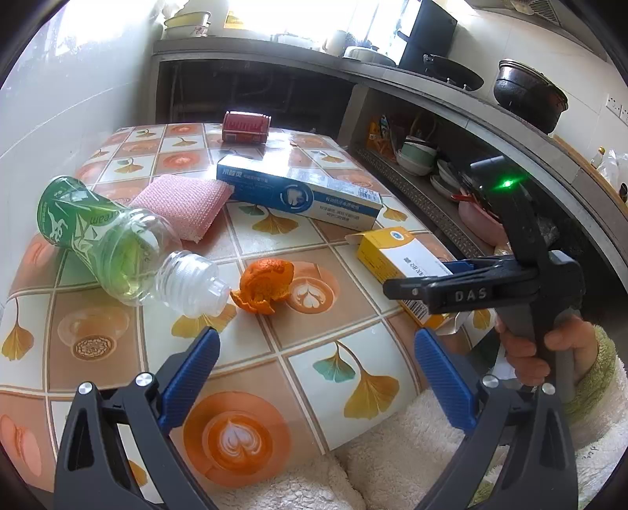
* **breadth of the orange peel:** 38mm.
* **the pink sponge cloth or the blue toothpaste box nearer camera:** The pink sponge cloth.
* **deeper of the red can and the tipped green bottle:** The red can.
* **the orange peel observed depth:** 177mm.
